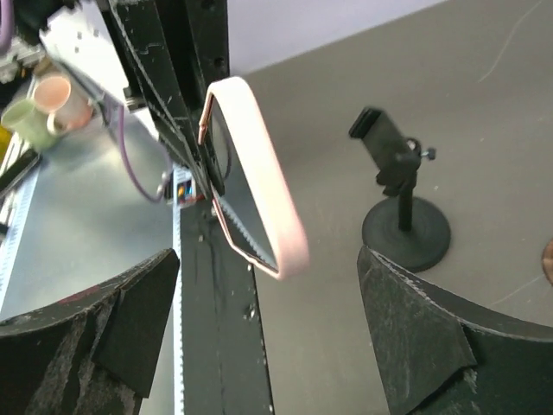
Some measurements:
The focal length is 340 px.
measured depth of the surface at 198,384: 43.5 cm
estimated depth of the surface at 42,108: 74.3 cm
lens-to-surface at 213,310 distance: 48.0 cm
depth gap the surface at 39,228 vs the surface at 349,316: 23.8 cm
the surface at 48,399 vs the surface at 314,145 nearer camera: The surface at 48,399
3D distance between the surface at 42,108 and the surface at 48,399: 86.8 cm
